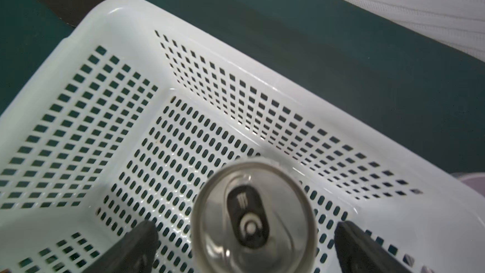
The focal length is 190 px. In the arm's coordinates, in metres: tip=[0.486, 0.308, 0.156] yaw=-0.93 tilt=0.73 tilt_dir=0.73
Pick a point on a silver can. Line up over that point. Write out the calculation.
Silver can: pixel (254, 224)
Going straight down, the gripper lands at: (242, 233)
Offset right in the picture ~ 0.006 m
Offset up in the picture ~ 0.007 m
Picture right, in the arm's axes = (cos(yaw), sin(yaw)) = (cos(-0.93), sin(-0.93)) = (0.598, -0.802)
Picture up, in the arm's axes = (-sin(yaw), cos(yaw)) = (0.802, 0.598)
Move = offset right * picture right + offset up * picture up = 0.006 * (0.598, -0.802) + 0.007 * (0.802, 0.598) = (0.009, -0.001) m
Goal = tip + move = (0.486, 0.308) + (0.009, -0.001) = (0.495, 0.307) m
Distance to move = sqrt(0.009**2 + (-0.001)**2) = 0.009 m
Lined up before the move (within 0.02 m)? 0.009 < 0.02, so yes
